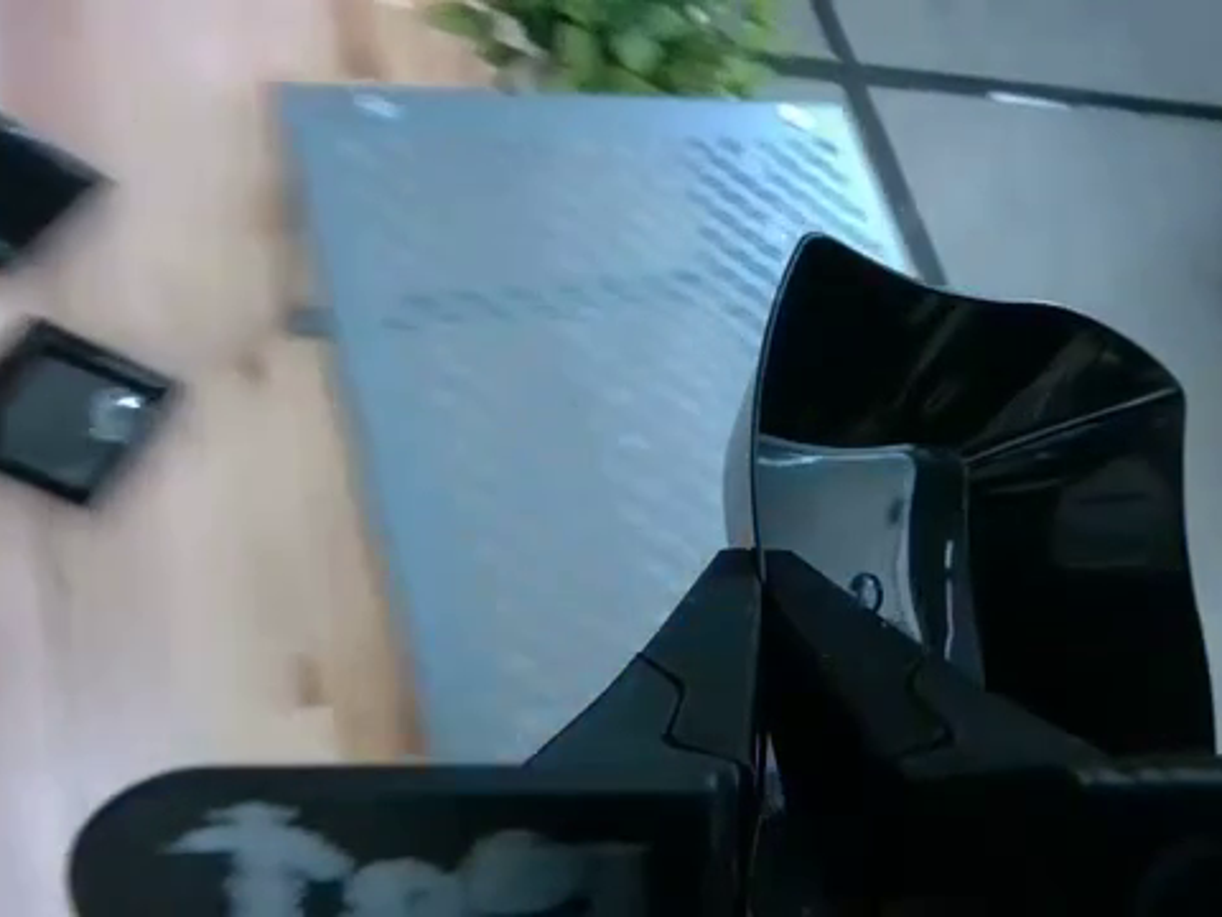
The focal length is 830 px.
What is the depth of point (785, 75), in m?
1.854
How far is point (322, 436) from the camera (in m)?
0.375
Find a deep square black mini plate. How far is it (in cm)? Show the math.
Position in the image: (52, 421)
Edge pixels: (24, 479), (86, 342)
Size in pixels = sqrt((86 - 24)^2 + (479 - 342)^2) = 150 px
True size ≈ 5.9 cm
Depth = focal length * true size / size in pixels = 830 * 5.9 / 150 = 32.6 cm
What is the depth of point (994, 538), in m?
0.154
